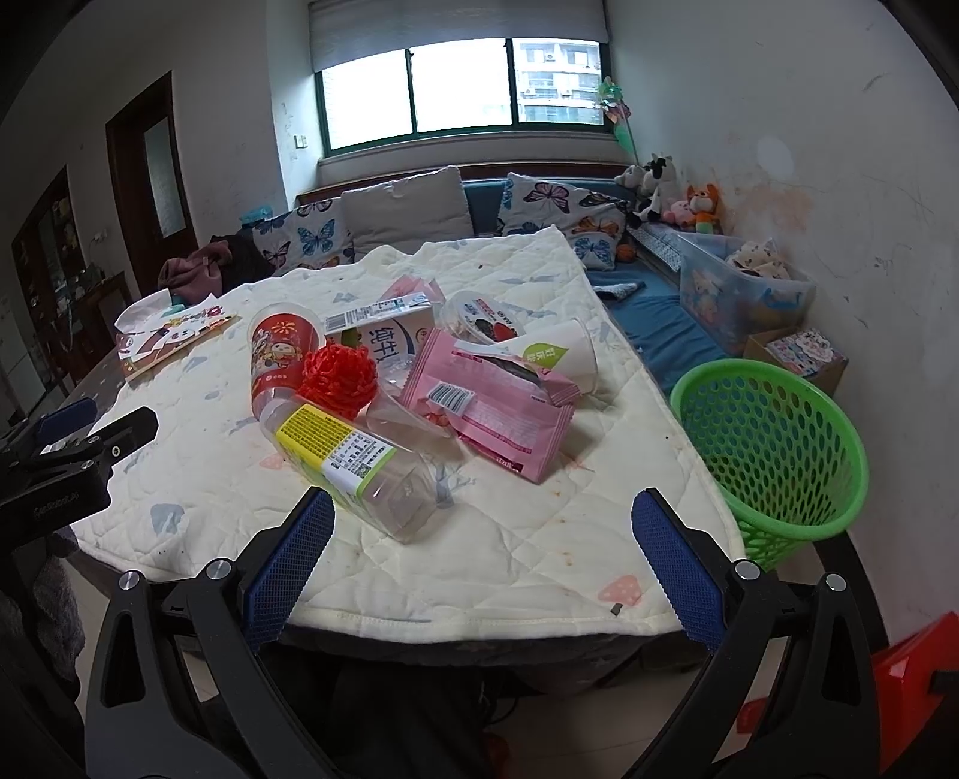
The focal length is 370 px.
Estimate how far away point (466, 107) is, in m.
1.997
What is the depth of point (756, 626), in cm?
4.3
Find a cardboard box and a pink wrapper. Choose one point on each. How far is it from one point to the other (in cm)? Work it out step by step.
Cardboard box: at (787, 355), depth ≈ 71.5 cm
Pink wrapper: at (501, 412), depth ≈ 25.5 cm
Difference in the image plane ≈ 78.4 cm
Depth difference = 71.5 − 25.5 = 46.0 cm
Straight-line distance = √(difference in the image plane² + depth difference²) = √(78.4² + 46.0²) = 90.9 cm
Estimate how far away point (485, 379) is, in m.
0.263
